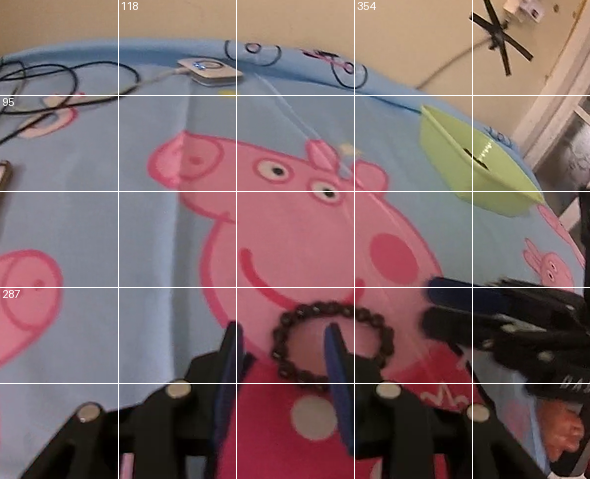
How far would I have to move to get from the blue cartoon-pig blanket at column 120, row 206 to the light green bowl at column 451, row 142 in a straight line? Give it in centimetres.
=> 32.7 cm.
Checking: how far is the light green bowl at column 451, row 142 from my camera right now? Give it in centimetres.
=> 30.0 cm.
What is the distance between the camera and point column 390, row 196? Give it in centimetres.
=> 27.1 cm.
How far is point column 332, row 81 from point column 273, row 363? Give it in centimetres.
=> 42.8 cm.
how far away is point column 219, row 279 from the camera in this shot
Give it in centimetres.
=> 16.3 cm.
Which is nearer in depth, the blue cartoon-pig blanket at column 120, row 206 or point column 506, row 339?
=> Point column 506, row 339.
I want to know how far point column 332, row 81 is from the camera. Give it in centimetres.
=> 42.9 cm.
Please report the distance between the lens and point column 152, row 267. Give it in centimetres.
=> 15.4 cm.
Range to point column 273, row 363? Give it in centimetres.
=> 14.1 cm.
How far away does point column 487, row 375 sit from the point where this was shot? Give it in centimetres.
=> 17.1 cm.
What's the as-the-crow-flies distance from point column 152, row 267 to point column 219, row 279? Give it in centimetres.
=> 3.9 cm.
